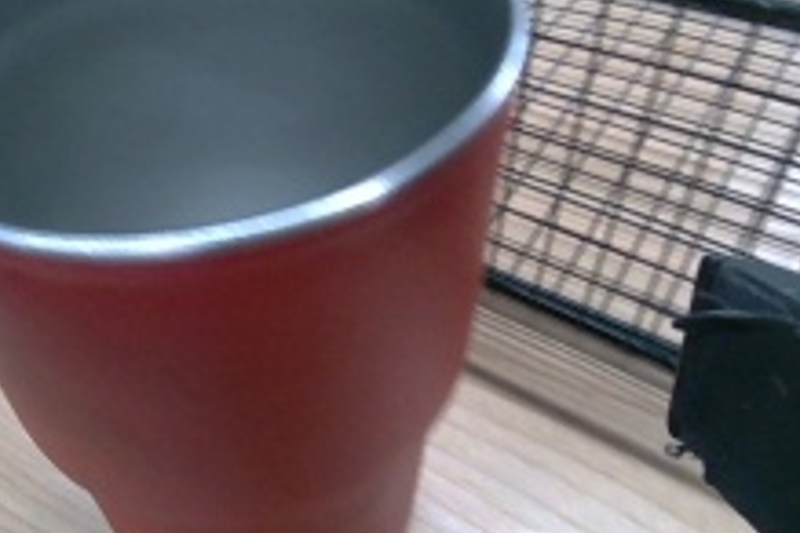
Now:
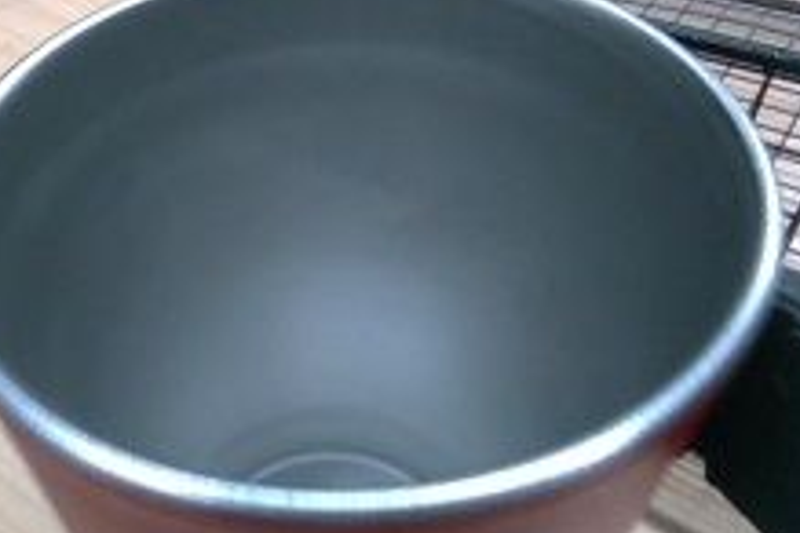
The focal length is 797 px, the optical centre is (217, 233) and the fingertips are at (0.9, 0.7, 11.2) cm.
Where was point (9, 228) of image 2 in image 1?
out of view
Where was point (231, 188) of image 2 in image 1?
[139, 92]
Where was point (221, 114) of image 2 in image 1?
[126, 26]
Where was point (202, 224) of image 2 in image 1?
[114, 125]
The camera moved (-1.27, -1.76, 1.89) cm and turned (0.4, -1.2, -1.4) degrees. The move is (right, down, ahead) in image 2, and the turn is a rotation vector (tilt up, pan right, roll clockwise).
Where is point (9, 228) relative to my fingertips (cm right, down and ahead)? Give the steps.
In image 1: out of view, so can't triangulate
Estimated depth ≈ 10.0 cm
Right of the camera = (x - centre x) × depth / focal length = (9 - 217) × 10.0 / 797 = -2.6 cm
Down from the camera = (y - centre y) × depth / focal length = (228 - 233) × 10.0 / 797 = -0.1 cm
From the fingertips = (right, down, depth) - fingertips = (-2.6, -0.1, 10.0) - (0.9, 0.7, 11.2) = (-3.5, -0.8, -1.2) cm
Between the fingers? maybe
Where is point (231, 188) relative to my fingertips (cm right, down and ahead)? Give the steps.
In image 1: (139, 92)
Lens distortion: small
Corrected for the turn = (139, 92) rotated by (-0.4, 1.2, 1.4) degrees = (159, 96)
Disparity in y = 96 - 188 = -92 px
Pixels from centre = 96 - 233 = -137 px
Depth = (focal length × move down - pixels from centre × move ahead) / disparity = (797 × (-1.76) - (-137) × 1.89) / (-92) = (-1402.72 - (-258.93)) / (-92) = -1143.79 / (-92) = 12.4 cm
Right of the camera = (x - centre x) × depth / focal length = (231 - 217) × 12.4 / 797 = 0.2 cm
Down from the camera = (y - centre y) × depth / focal length = (188 - 233) × 12.4 / 797 = -0.7 cm
From the fingertips = (right, down, depth) - fingertips = (0.2, -0.7, 12.4) - (0.9, 0.7, 11.2) = (-0.7, -1.4, 1.2) cm
Between the fingers? no
